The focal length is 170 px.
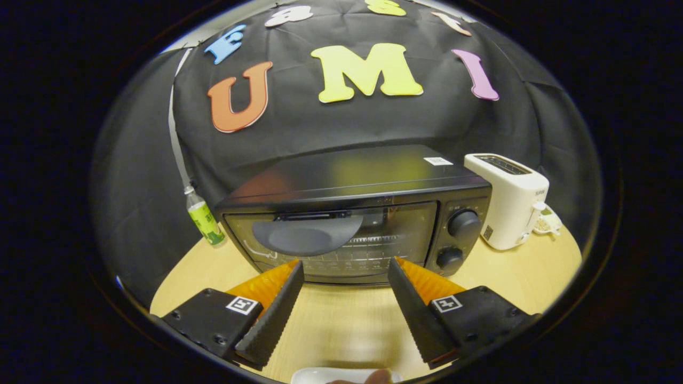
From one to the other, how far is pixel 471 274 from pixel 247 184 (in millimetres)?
415

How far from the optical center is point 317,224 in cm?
14.9

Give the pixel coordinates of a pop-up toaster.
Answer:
(510, 200)

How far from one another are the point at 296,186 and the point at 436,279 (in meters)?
0.18

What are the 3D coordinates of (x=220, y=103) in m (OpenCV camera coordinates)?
(-0.491, -0.431, 0.441)

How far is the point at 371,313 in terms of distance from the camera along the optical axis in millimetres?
201

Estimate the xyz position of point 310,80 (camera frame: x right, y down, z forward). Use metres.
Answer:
(-0.118, -0.447, 0.438)

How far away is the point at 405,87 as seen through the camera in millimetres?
430

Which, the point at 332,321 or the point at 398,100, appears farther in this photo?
the point at 398,100

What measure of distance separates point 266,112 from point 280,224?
52.7cm

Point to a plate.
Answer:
(331, 375)

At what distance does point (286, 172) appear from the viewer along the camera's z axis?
0.27 metres

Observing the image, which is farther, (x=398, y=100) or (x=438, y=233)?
(x=398, y=100)

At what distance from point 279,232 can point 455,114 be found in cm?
64.0

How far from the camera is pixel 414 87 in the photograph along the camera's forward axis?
426 mm

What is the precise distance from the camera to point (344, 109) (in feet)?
1.55

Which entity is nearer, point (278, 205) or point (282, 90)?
point (278, 205)

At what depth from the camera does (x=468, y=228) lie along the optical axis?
142 millimetres

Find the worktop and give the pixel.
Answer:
(512, 278)

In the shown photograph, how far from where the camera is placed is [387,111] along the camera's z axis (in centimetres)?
46.8

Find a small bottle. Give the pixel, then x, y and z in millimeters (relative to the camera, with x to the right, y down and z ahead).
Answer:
(206,220), at (-364, 64, 344)

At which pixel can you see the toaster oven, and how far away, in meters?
[354, 213], 0.160 meters
